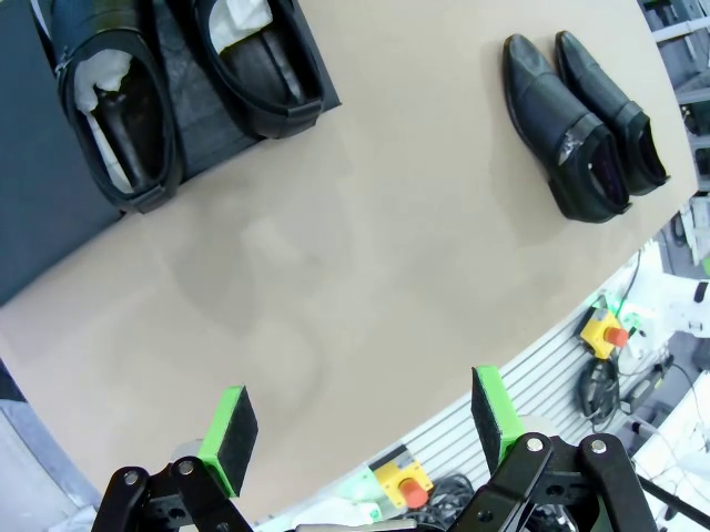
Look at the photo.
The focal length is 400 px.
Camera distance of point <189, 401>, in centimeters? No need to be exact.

I'd say 40cm.

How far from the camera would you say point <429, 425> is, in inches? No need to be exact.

About 26in.

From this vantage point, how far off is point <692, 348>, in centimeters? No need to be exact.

It's about 212cm away.

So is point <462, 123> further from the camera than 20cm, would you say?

Yes.

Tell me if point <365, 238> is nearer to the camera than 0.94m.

Yes.

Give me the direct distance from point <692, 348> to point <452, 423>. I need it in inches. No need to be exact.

The distance is about 105in.

